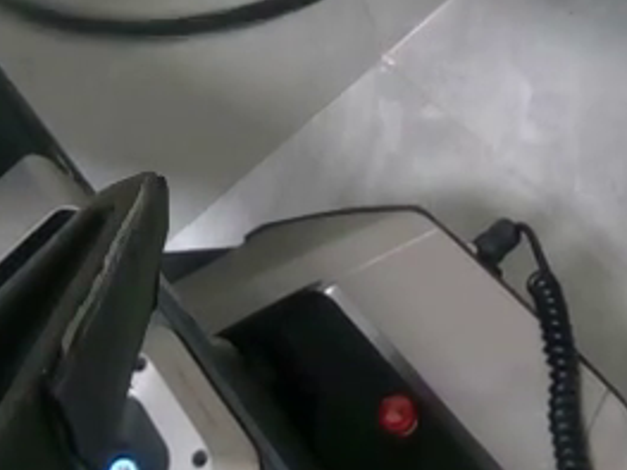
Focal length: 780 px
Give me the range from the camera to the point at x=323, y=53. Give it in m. 0.917 m
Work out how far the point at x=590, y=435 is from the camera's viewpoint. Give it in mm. 560 mm
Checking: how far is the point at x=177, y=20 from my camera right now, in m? 0.790 m
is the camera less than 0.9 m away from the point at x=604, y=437 yes
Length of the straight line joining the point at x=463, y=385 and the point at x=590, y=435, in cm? 10.0 cm
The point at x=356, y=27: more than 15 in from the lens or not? yes
